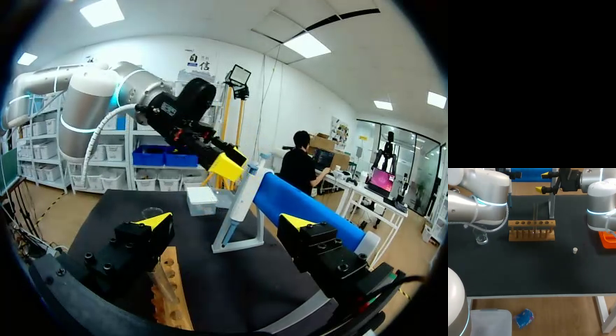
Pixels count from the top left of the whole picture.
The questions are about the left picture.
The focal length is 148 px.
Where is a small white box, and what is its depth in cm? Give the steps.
Location: (202, 199)
Endpoints: (187, 201), (217, 199)
Size in pixels = √((217 - 187)² + (201 - 199)²) = 30 px
Physical size ≈ 11.6 cm
Distance = focal length × physical size / size in pixels = 148 × 11.6 / 30 = 57.2 cm
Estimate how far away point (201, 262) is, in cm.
32.9
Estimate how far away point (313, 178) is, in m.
1.408
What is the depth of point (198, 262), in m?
0.329
